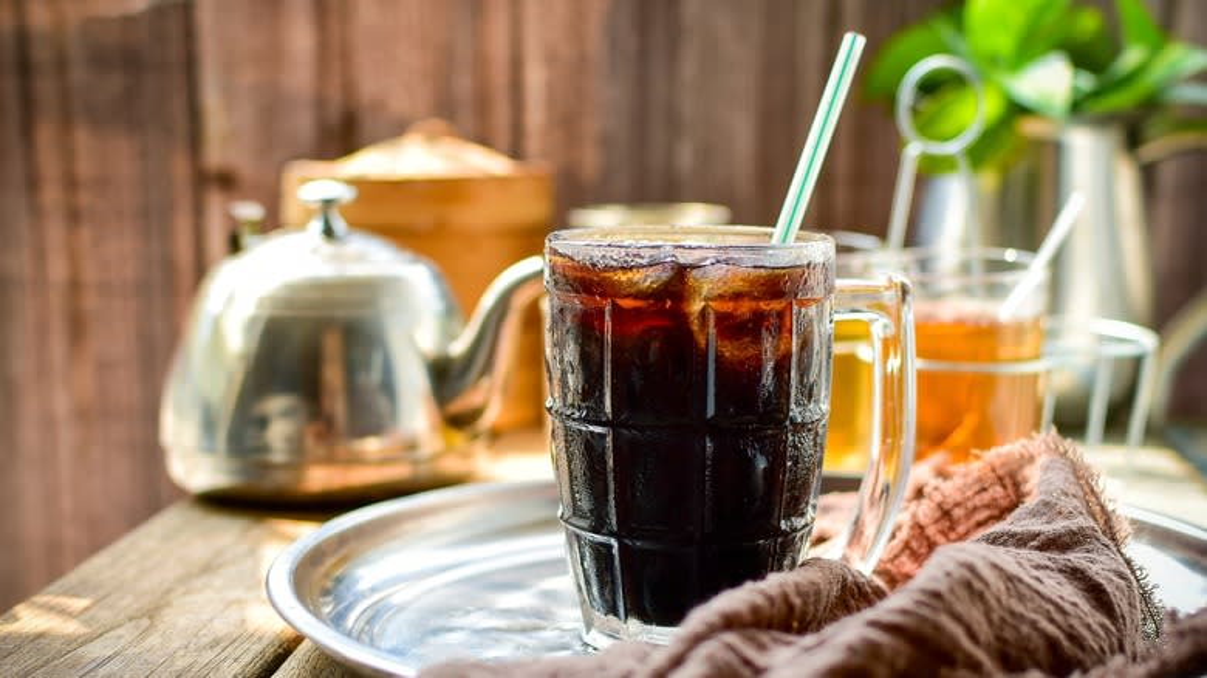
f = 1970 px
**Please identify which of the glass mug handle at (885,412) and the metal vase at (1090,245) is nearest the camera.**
The glass mug handle

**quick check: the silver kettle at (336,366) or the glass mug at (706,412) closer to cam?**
The glass mug

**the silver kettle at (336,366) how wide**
18 cm

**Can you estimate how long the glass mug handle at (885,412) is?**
11 cm

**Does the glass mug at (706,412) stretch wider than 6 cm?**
Yes

